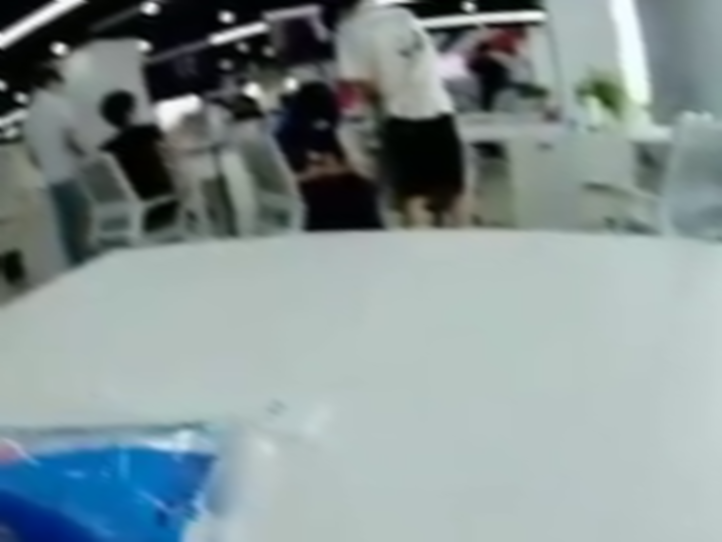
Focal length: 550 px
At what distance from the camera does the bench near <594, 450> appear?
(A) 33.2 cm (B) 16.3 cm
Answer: A
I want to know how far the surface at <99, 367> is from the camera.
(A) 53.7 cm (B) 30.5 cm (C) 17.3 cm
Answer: A
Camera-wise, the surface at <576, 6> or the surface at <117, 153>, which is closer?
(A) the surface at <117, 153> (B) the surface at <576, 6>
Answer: A
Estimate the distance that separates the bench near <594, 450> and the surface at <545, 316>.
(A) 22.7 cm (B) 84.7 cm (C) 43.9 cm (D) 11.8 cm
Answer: A
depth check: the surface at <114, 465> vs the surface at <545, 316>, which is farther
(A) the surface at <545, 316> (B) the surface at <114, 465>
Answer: A
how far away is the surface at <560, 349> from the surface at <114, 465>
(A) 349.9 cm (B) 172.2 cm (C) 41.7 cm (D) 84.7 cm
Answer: C
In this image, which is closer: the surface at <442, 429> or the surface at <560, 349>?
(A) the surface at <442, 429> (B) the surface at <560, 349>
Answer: A
